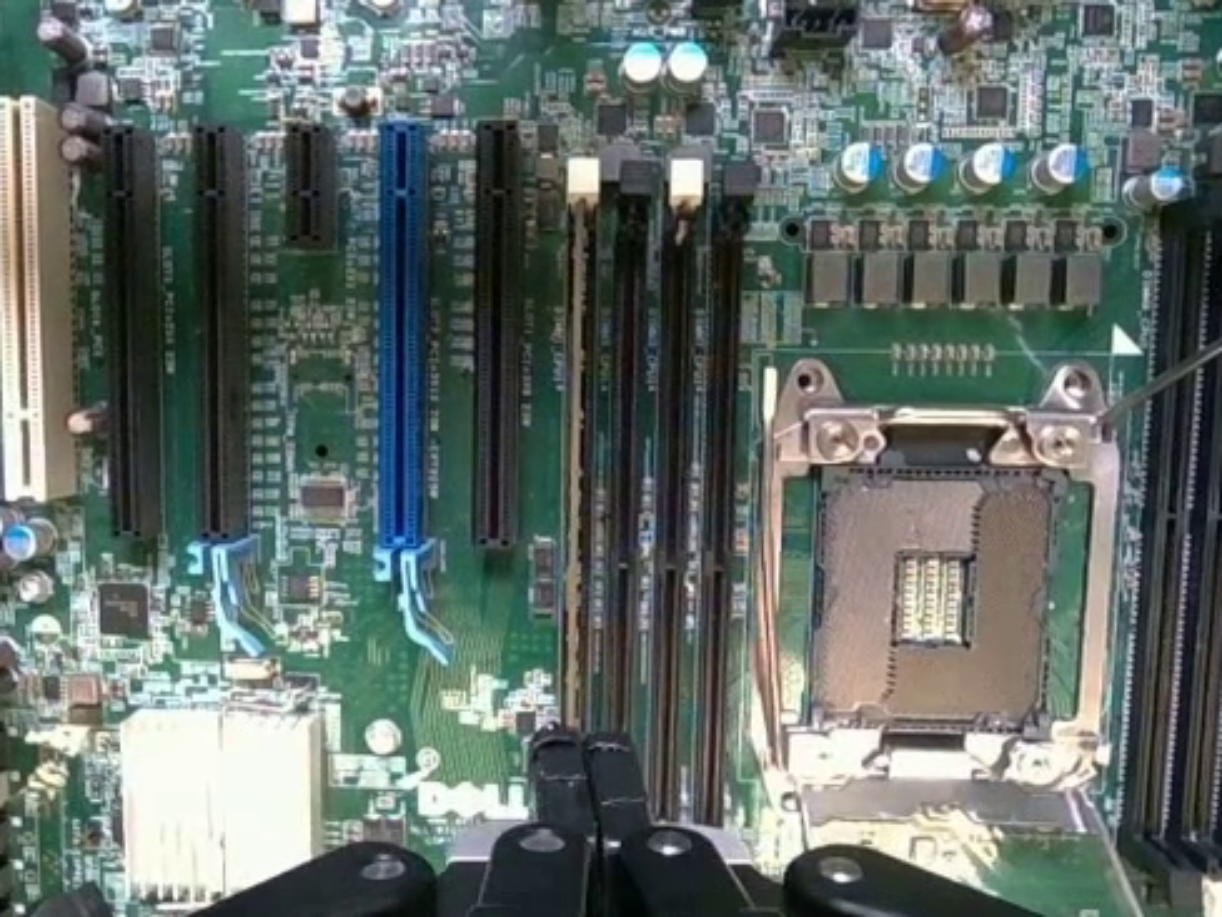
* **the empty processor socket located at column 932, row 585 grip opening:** 0.048 metres
